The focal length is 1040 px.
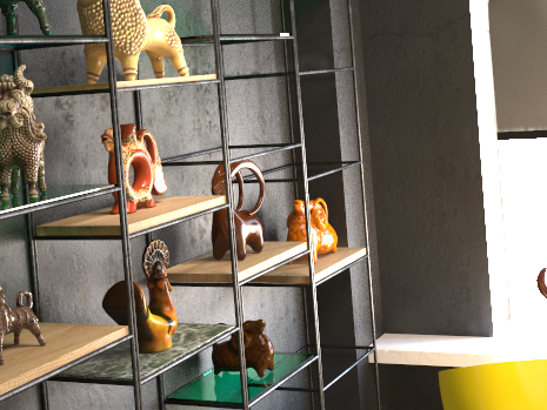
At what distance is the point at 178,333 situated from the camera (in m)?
2.84

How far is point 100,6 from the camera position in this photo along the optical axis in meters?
2.45

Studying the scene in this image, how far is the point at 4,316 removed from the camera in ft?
7.17

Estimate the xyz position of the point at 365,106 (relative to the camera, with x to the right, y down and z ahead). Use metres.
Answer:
(0.36, -0.38, 4.00)

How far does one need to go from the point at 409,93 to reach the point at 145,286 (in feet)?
4.81

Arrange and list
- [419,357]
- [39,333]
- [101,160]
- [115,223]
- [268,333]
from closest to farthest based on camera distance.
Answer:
[39,333], [115,223], [101,160], [268,333], [419,357]

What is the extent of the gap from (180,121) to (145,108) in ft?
0.63

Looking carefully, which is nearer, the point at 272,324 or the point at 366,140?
the point at 272,324

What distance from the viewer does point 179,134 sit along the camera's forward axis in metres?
3.12

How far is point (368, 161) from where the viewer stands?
403cm

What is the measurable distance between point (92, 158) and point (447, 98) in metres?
1.63

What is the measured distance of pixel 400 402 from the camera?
4.15 meters

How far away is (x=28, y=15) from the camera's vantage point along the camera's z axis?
2496 mm

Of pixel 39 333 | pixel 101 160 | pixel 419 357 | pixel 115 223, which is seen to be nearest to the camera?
pixel 39 333

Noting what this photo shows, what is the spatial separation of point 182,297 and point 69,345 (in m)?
0.87

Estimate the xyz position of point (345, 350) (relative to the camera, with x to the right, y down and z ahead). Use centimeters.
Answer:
(27, 53, 389)

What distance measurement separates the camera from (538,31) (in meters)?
3.68

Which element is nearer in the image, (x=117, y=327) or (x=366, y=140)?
(x=117, y=327)

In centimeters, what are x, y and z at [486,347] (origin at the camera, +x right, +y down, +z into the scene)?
(77, 51, 382)

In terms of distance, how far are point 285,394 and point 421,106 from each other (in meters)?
1.17

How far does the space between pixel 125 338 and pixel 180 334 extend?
45 centimetres

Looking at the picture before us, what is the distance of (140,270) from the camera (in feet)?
9.62

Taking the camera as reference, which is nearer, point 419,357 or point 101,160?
point 101,160
